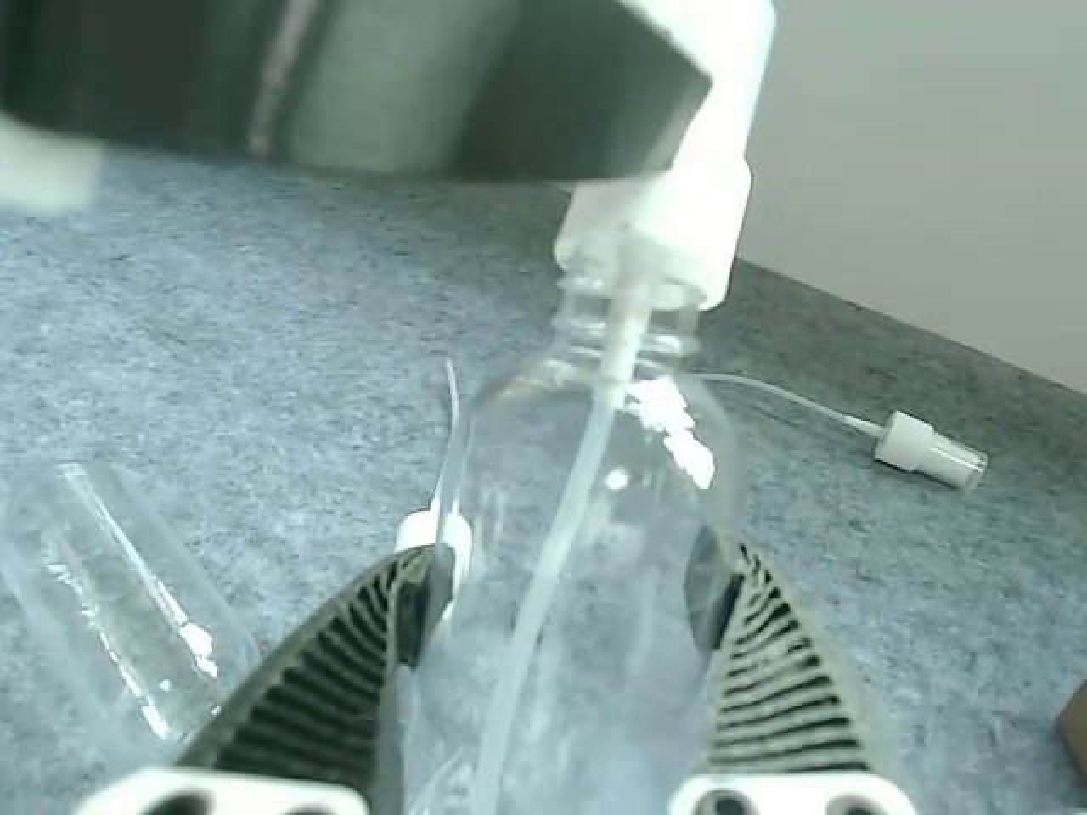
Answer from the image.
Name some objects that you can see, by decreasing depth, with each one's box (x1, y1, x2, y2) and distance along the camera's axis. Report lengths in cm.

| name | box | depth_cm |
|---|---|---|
| white spray nozzle | [875, 411, 988, 491] | 32.8 |
| clear plastic bottle | [0, 462, 258, 773] | 22.9 |
| clear plastic bottle | [404, 277, 739, 815] | 11.4 |

